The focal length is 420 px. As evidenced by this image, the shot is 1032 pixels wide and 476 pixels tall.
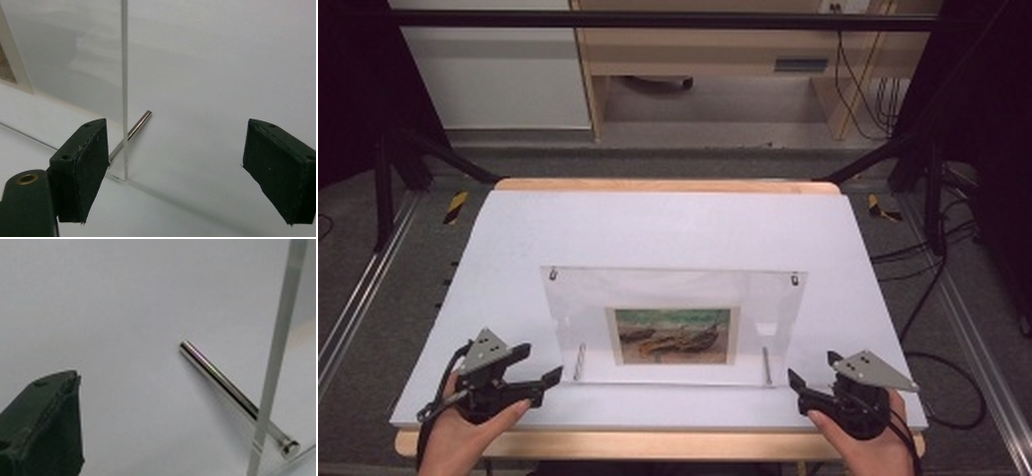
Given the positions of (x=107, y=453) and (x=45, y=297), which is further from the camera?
(x=45, y=297)

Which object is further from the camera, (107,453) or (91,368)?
(91,368)

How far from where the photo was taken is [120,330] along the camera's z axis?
19.8 cm

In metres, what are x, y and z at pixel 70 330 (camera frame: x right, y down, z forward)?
(-0.040, -0.012, 0.196)

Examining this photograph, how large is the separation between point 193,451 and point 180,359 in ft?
0.150

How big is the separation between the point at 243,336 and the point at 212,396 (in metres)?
0.039

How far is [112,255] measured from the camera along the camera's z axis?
0.231 meters

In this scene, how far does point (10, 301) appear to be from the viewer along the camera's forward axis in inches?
8.06

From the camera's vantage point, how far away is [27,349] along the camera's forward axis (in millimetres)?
188

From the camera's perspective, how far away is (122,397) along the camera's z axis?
0.175m

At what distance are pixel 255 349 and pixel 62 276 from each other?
0.104 meters

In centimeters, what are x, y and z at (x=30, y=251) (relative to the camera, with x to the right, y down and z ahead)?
(-6.8, -5.7, 22.8)

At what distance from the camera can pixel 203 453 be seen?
0.161 m

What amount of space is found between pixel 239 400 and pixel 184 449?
0.032 meters

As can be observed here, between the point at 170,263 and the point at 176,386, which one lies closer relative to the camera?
the point at 176,386

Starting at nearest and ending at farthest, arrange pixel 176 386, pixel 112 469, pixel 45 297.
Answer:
1. pixel 112 469
2. pixel 176 386
3. pixel 45 297

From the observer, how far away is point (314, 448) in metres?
0.166

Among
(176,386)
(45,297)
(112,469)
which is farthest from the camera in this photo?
(45,297)

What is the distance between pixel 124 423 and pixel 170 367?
35 millimetres

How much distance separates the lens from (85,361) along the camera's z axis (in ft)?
0.610

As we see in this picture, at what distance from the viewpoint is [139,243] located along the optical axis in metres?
0.239

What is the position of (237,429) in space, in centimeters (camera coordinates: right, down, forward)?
(3.3, 2.9, 16.9)
